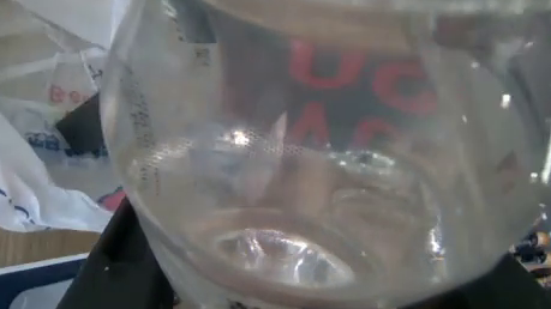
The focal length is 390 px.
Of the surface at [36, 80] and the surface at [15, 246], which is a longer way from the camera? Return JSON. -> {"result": "surface at [36, 80]"}
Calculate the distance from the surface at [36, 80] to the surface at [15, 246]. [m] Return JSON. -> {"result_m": 0.156}
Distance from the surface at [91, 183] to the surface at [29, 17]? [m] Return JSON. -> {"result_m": 0.171}
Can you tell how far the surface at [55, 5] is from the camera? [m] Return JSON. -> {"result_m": 0.347}
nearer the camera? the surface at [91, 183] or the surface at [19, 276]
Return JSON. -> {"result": "surface at [19, 276]"}
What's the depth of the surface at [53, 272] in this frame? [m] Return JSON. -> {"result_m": 0.232}
